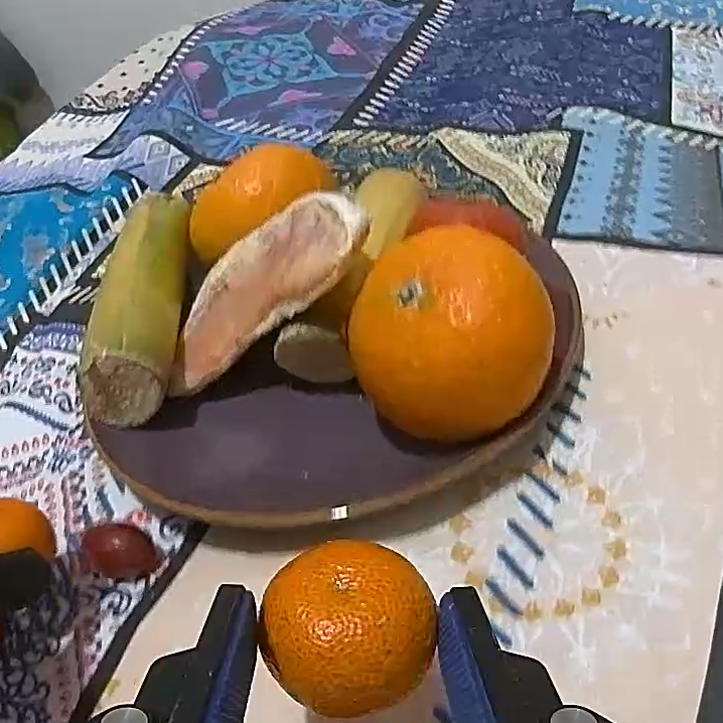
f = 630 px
- Centring the cloth at (720,541) horizontally in the frame: does it need to travel right or left?
- left
- Hey, can you tell me if the large orange at (451,322) is narrower than 90 mm? True or false?
- true
- Assuming the large orange at (451,322) stays put, should the big orange at (267,176) be carried down or up in the picture to reach it?
- down
- Which vertical direction in the frame gets the round dark brown plate at (261,449) over to the big orange at (267,176)?
- up
- If the robot picked up the cloth at (720,541) and carried it over to the large orange at (451,322), would it move up or down in the image?
- up
- which way does the cloth at (720,541) need to move to get to the round dark brown plate at (261,449)? left or right?
- left
- For the round dark brown plate at (261,449), the stationary target, which direction must the large orange at (451,322) be moved horizontally in the image?
- left
- Consider the big orange at (267,176). Is the cloth at (720,541) to its right or its left in the image?
- right
